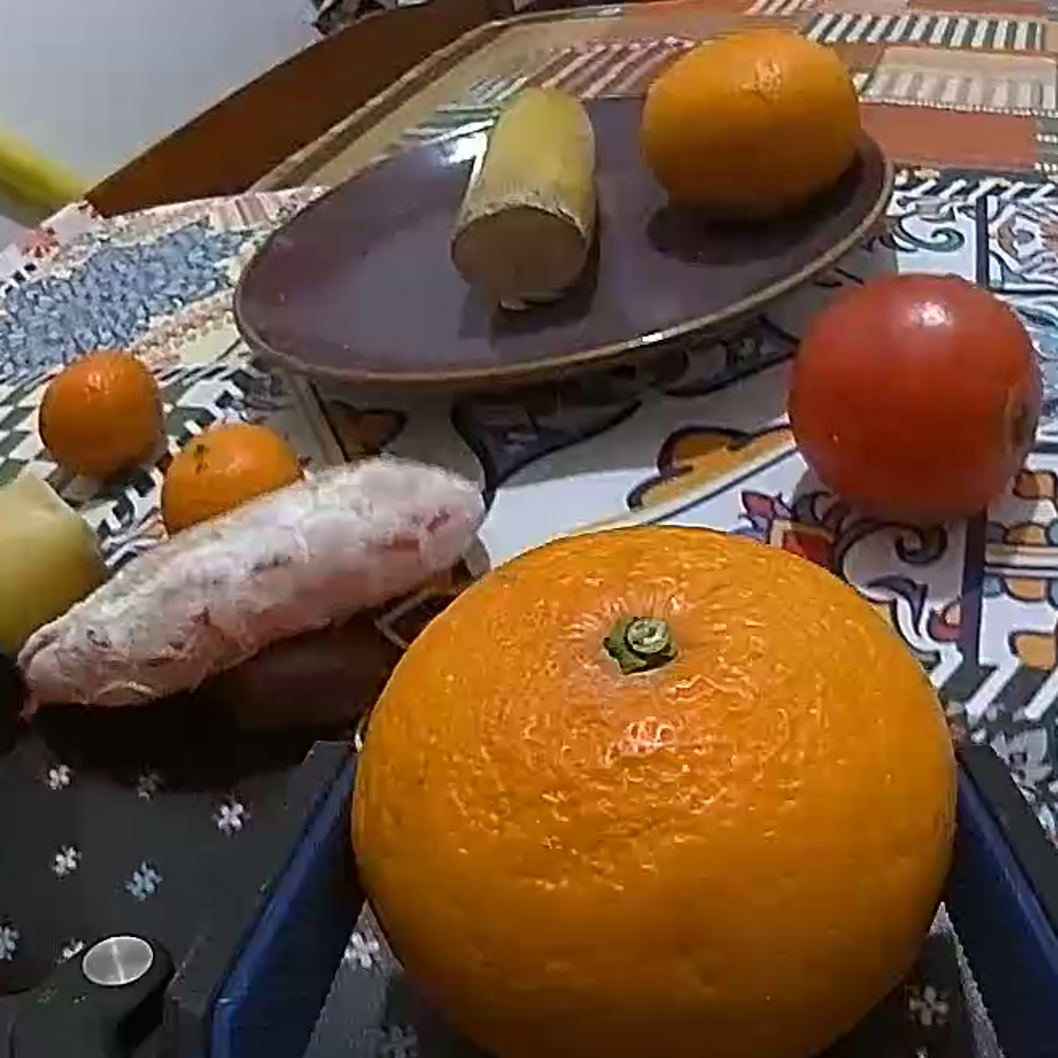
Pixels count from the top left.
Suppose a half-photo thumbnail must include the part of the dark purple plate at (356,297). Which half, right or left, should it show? Left.
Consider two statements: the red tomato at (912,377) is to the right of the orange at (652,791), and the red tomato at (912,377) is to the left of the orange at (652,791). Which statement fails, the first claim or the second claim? The second claim.
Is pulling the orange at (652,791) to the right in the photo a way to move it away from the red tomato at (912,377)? No.
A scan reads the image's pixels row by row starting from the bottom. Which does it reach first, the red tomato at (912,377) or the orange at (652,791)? The orange.
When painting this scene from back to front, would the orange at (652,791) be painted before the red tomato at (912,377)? No.
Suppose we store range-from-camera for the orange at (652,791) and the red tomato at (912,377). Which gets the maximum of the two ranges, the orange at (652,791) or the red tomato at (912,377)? The red tomato.
